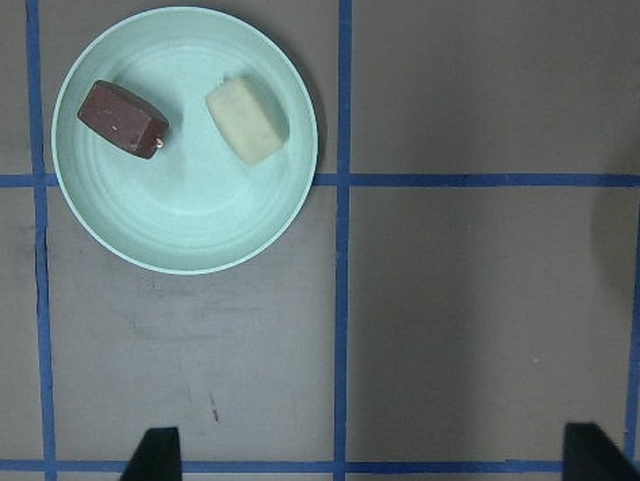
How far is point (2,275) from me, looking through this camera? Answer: Depth: 51.1 cm.
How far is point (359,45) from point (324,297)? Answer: Just about 20.3 cm.
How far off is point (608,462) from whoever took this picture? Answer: Roughly 12.8 cm from the viewpoint.
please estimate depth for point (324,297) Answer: The depth is 51.3 cm.
